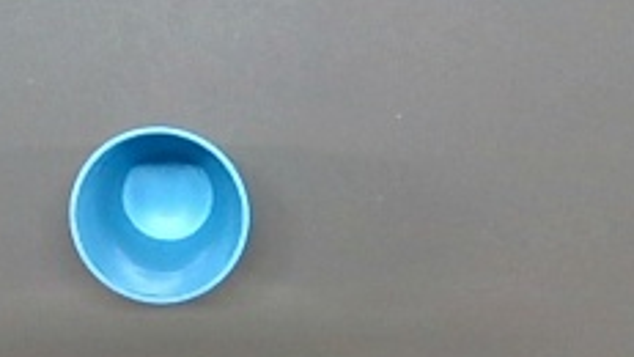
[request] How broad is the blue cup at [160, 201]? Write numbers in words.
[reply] three inches
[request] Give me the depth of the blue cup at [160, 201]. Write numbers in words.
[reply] twenty-two inches
